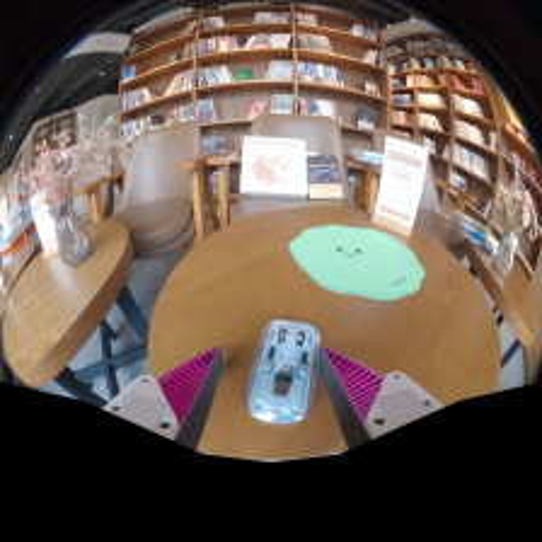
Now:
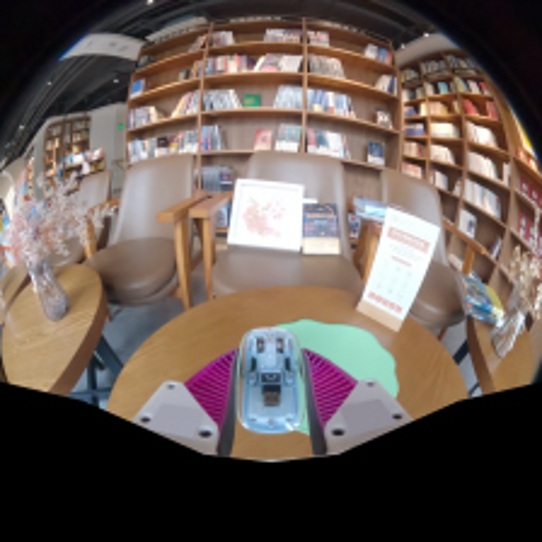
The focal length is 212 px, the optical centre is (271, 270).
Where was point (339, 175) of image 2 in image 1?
[337, 131]
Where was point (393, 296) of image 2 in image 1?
[400, 206]
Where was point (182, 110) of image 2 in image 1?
[175, 88]
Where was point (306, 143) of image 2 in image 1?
[298, 111]
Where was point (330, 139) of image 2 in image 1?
[321, 106]
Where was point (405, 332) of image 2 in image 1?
[415, 239]
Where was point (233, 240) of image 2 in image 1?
[245, 189]
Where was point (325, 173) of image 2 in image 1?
[323, 129]
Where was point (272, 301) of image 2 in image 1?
[300, 215]
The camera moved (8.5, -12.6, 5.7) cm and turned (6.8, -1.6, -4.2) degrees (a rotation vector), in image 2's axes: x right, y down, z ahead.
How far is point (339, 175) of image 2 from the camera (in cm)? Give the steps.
Match in image 1: (337, 131)
Lens distortion: too large to triangulate
Estimated depth ≈ 86.7 cm
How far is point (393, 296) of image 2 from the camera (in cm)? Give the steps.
Match in image 1: (400, 206)
Lens distortion: too large to triangulate
Estimated depth ≈ 35.5 cm
